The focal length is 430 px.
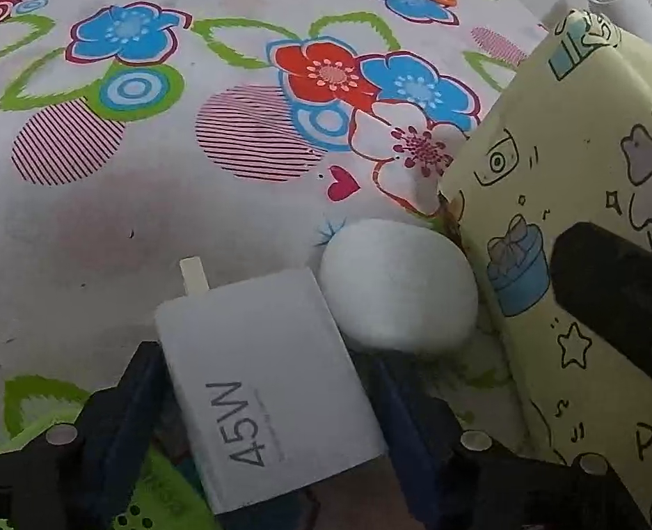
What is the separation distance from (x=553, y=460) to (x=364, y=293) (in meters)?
0.083

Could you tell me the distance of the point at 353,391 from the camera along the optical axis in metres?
0.104

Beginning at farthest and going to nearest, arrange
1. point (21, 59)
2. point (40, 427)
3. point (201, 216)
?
point (21, 59) > point (201, 216) > point (40, 427)

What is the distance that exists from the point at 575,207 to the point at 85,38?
256mm

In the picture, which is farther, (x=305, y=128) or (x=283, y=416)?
(x=305, y=128)

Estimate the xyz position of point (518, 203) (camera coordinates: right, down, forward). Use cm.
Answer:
(6.1, -1.9, 12.5)

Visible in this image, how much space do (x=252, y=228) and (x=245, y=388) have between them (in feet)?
0.223

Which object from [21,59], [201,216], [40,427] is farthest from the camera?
[21,59]

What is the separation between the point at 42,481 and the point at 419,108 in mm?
221

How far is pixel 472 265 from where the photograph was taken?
0.157 m

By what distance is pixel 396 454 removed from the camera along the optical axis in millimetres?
93

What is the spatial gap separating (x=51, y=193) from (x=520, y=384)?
0.187 meters

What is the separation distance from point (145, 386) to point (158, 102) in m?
0.138

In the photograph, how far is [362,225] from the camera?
140 mm

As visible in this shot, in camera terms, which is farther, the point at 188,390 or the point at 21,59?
the point at 21,59

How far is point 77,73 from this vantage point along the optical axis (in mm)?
178

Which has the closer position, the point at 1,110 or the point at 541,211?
the point at 541,211

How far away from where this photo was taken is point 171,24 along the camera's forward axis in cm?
21.4

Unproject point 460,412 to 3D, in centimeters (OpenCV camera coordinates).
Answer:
(4.6, 4.9, 13.2)

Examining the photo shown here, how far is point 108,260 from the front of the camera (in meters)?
0.132

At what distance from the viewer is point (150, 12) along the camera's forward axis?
0.220m

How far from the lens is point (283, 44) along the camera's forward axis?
0.721ft

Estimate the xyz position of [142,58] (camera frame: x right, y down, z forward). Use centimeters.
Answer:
(-9.5, -10.9, 19.2)
